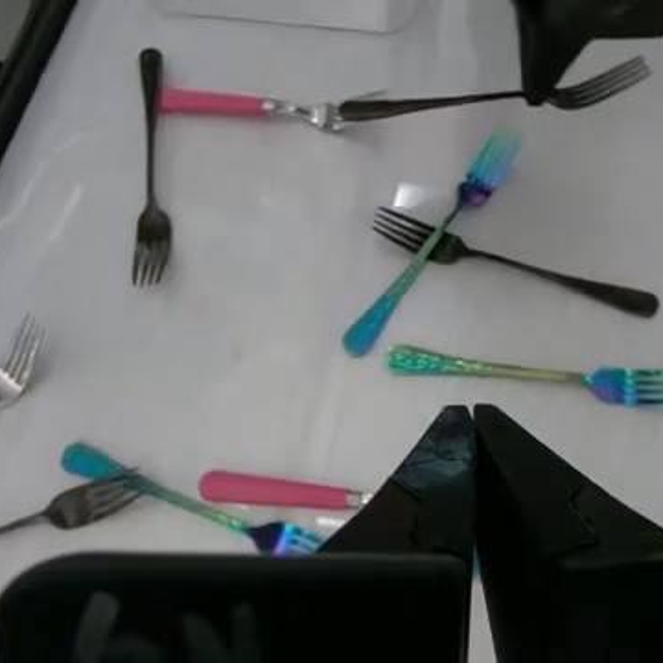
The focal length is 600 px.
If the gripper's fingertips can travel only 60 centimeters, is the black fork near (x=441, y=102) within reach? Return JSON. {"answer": true}
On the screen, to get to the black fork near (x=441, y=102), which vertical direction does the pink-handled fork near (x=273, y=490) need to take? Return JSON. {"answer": "up"}
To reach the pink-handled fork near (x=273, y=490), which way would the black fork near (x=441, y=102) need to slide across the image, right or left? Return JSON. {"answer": "left"}
